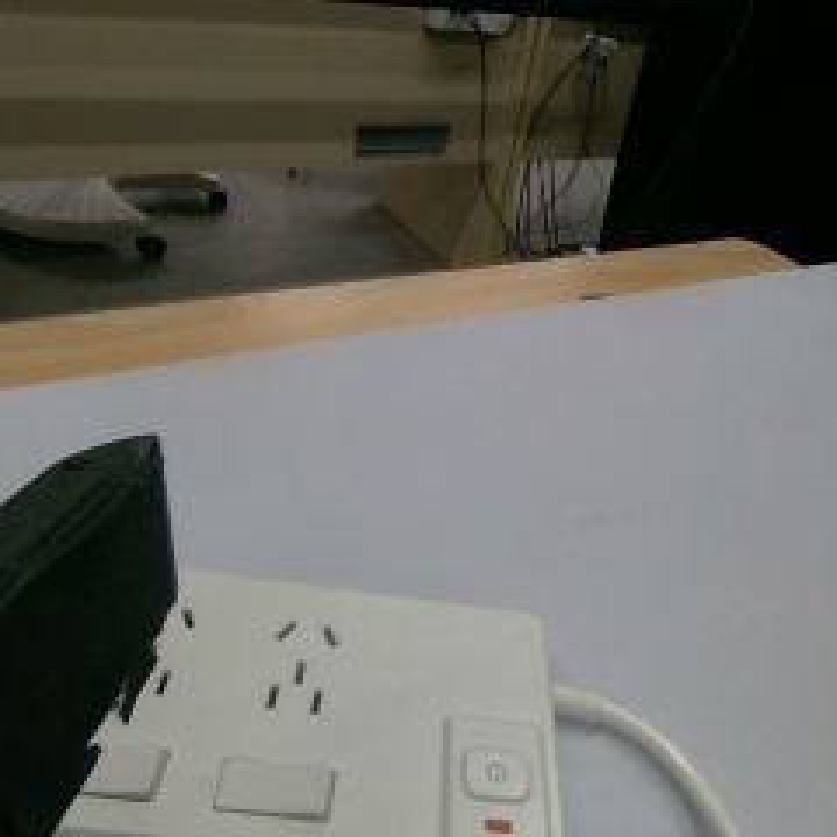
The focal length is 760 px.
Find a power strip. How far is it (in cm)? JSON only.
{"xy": [343, 713], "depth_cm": 21.6}
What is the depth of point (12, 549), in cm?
6.7
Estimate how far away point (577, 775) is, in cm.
23.6
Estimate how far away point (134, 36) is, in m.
1.20
